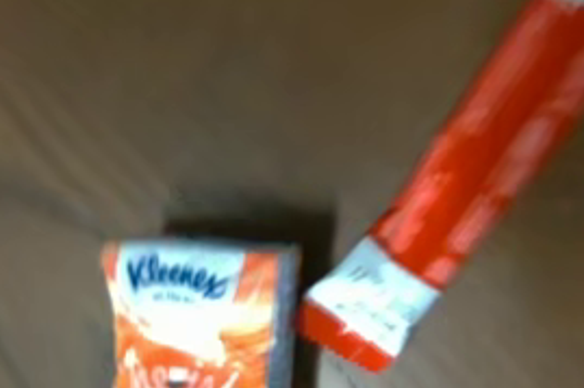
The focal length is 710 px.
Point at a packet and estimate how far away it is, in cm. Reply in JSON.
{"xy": [200, 293], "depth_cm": 19.5}
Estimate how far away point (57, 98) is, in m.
0.231
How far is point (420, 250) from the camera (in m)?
0.201
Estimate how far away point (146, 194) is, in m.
0.228
